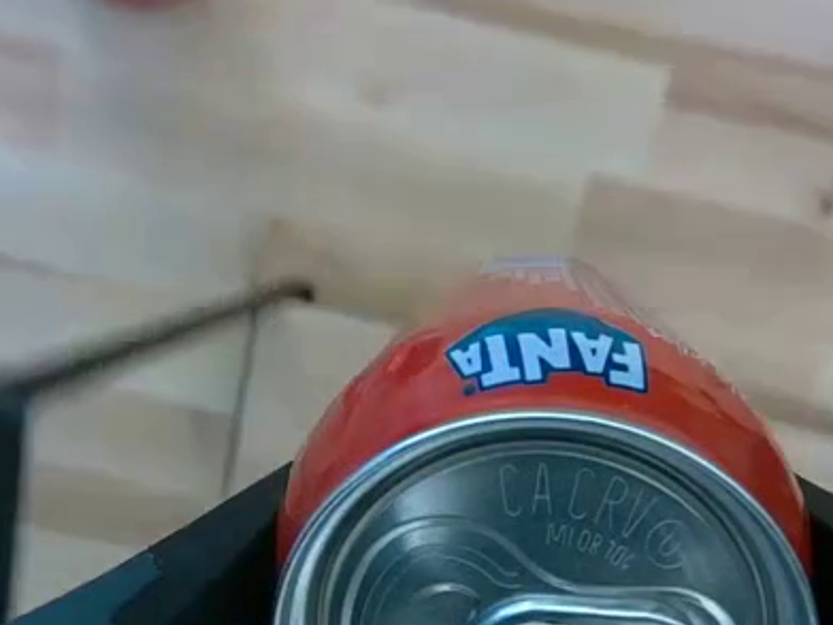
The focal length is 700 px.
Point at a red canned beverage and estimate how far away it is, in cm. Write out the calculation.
Pixel: (546, 615)
Edges: (282, 514), (804, 514)
Apparent size = 804 − 282 = 522 px
Real size ≈ 5.6 cm
Depth = focal length × real size ÷ apparent size = 700 × 5.6 ÷ 522 = 7.5 cm
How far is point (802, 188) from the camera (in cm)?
27.6
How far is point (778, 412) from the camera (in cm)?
30.0
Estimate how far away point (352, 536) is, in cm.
7.2
